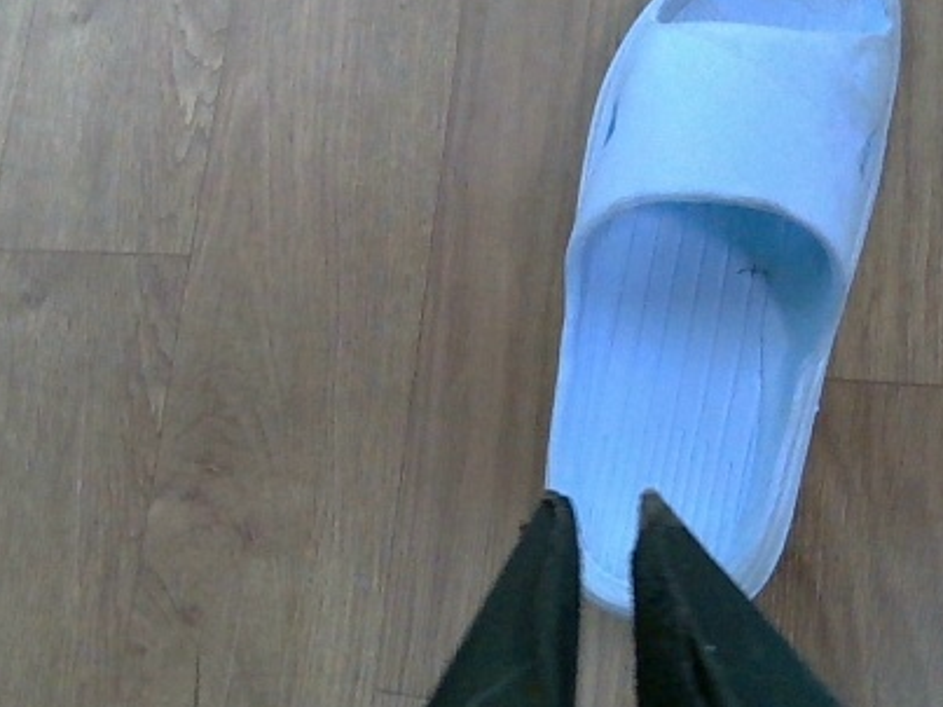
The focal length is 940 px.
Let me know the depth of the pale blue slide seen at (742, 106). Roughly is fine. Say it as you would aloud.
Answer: twenty-seven centimetres
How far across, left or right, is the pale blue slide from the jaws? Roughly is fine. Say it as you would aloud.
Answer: right six centimetres
